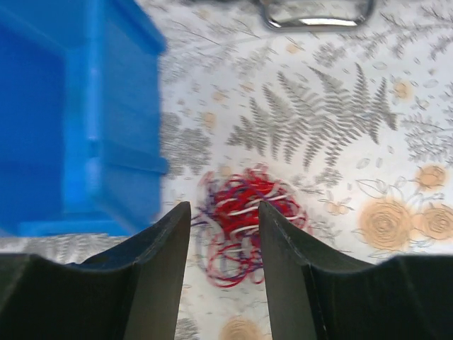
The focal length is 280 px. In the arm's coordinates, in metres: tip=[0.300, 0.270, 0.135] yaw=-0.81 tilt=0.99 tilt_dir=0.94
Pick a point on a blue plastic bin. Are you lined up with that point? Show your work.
Blue plastic bin: pixel (104, 42)
Spot straight below the gripper: (249, 206)
Offset right in the picture ≈ -0.101 m
Offset up in the picture ≈ 0.122 m
Picture right, in the arm's axes = (cos(yaw), sin(yaw)) = (cos(-0.81), sin(-0.81)) = (0.689, -0.724)
Picture up, in the arm's axes = (-sin(yaw), cos(yaw)) = (0.724, 0.689)
Move = offset right · picture right + offset up · picture up = -0.101 · (0.689, -0.724) + 0.122 · (0.724, 0.689) = (0.019, 0.157) m
New position = tip + move = (0.300, 0.270) + (0.019, 0.157) = (0.319, 0.427) m
Distance to move = √(0.019² + 0.157²) = 0.158 m
Lined up (within 0.02 m)? 0.158 ≥ 0.02, so no
